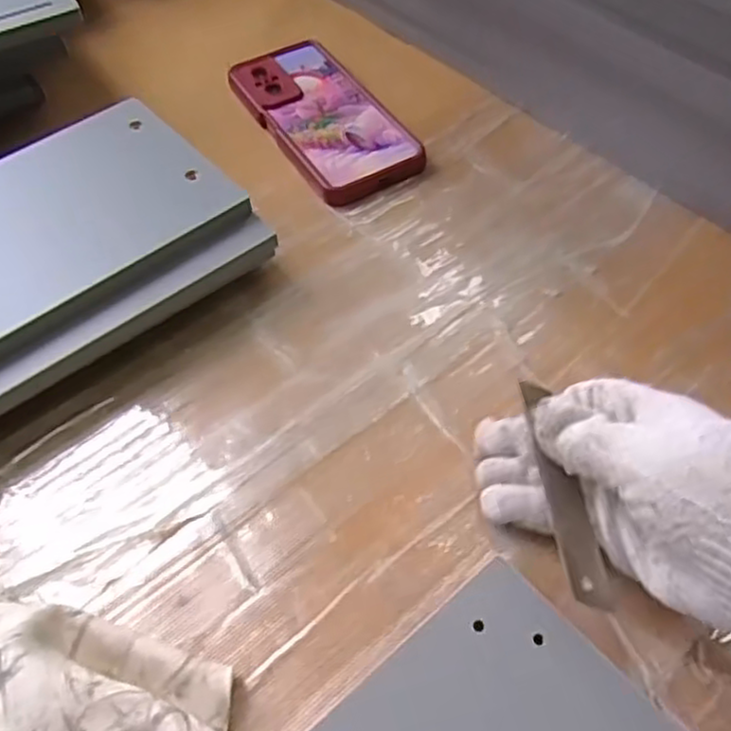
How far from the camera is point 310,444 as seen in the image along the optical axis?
0.381m

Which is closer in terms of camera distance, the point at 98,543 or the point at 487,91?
the point at 98,543

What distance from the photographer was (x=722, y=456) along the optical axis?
0.863 ft

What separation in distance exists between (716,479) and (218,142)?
415 millimetres

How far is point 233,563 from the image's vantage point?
1.138 ft

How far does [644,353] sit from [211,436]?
24.6 centimetres

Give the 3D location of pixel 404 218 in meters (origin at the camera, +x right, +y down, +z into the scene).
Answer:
(0.025, -0.095, 0.475)

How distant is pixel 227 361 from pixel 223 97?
0.263m

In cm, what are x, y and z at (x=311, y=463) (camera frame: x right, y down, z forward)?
(-2.8, 5.0, 37.5)

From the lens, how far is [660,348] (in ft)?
1.377

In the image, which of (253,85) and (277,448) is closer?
(277,448)

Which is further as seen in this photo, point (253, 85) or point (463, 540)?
point (253, 85)

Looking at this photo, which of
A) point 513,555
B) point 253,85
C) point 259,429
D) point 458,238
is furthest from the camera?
point 253,85

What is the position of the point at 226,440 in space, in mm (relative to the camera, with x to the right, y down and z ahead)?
(-72, 39, 383)

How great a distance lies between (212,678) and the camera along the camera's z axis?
0.306 meters

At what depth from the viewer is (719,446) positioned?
26.6cm

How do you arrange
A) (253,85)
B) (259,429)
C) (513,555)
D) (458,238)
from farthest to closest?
(253,85)
(458,238)
(259,429)
(513,555)

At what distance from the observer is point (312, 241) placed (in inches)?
18.28

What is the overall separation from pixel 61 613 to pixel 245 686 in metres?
0.084

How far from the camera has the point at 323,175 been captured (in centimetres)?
48.4

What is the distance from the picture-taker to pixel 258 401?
0.395 meters

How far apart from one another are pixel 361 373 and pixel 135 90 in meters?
0.333

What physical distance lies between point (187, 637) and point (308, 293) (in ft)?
0.670
